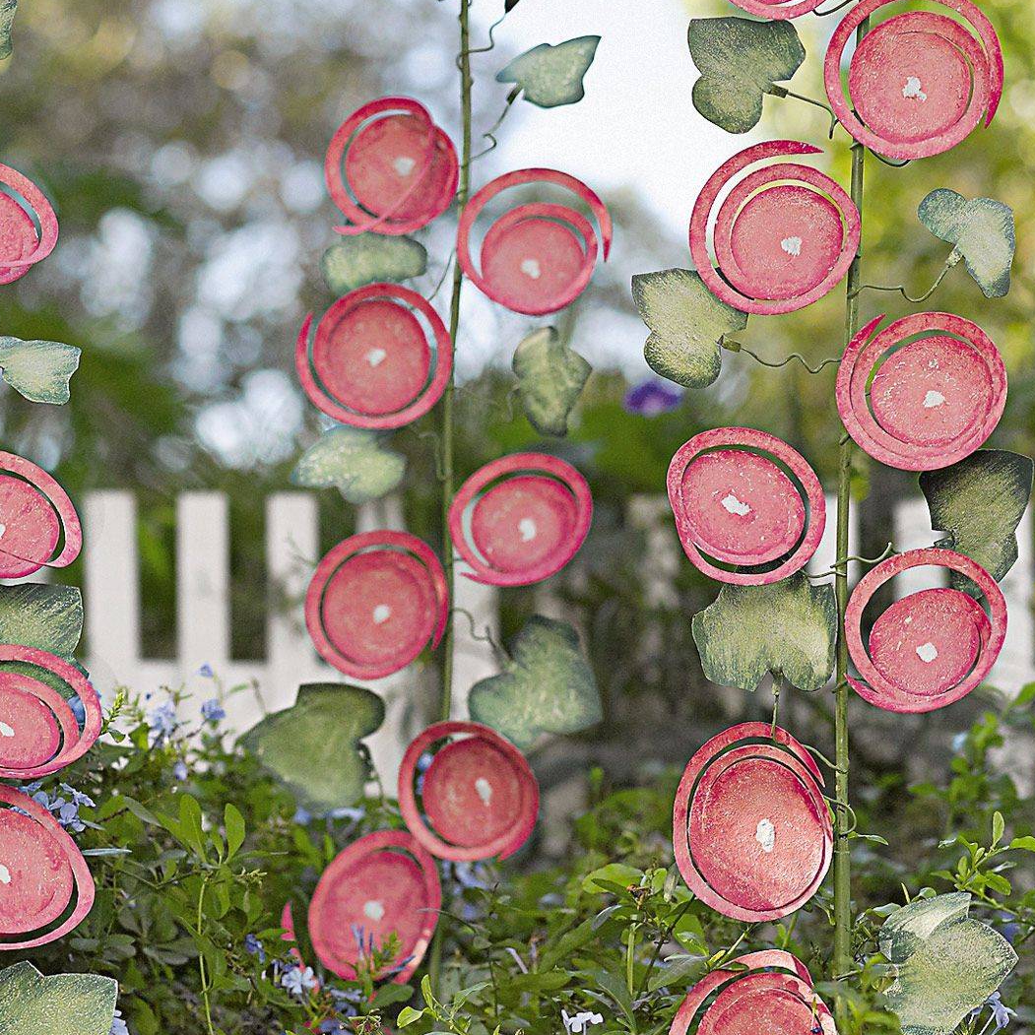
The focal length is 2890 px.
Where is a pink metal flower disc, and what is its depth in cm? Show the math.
Pixel: (752, 824)
Opposite edges: (750, 723), (755, 920)
Size in the image = sqrt((755 - 750)^2 + (920 - 723)^2) = 197 px
True size: about 12.9 cm
Depth = focal length * true size / size in the image = 2890 * 12.9 / 197 = 189.2 cm
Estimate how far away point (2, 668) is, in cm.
194.4
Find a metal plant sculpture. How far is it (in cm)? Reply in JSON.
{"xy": [782, 499], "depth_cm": 193.1}
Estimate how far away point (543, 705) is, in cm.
219.7
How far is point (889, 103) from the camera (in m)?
1.93
